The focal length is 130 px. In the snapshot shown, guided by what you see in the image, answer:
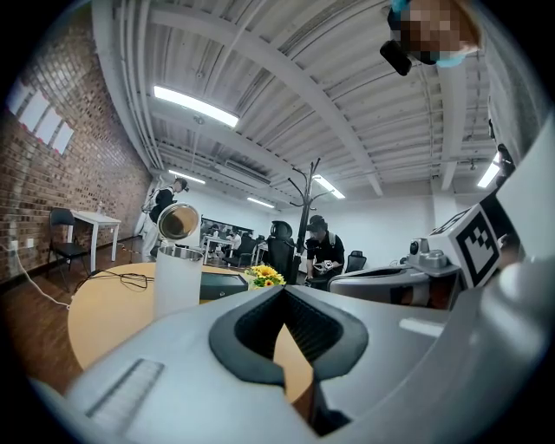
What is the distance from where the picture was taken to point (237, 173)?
3.362 m

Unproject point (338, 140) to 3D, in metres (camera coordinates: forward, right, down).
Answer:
(2.016, 1.041, -1.450)

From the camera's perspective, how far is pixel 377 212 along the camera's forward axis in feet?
9.572

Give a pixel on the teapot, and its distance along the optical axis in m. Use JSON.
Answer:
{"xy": [175, 278], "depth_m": 0.250}

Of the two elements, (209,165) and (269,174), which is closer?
(209,165)

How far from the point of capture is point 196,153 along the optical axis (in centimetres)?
294.7

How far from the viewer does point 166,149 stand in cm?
254.1

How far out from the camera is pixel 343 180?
324.7 cm

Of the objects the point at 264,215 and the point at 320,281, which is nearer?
the point at 320,281

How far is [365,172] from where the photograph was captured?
2229 mm

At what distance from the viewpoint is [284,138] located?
2.263 meters

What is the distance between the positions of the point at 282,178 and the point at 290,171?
2.704ft

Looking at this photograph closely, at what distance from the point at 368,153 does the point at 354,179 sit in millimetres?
987

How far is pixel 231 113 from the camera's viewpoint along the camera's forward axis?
1254 mm

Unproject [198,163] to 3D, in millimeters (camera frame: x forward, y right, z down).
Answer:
(3073, -2251, -1573)

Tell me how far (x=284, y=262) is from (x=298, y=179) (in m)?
2.590

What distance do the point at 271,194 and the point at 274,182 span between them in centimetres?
54.8

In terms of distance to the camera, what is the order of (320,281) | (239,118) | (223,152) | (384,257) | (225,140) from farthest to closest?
(223,152) → (384,257) → (225,140) → (239,118) → (320,281)
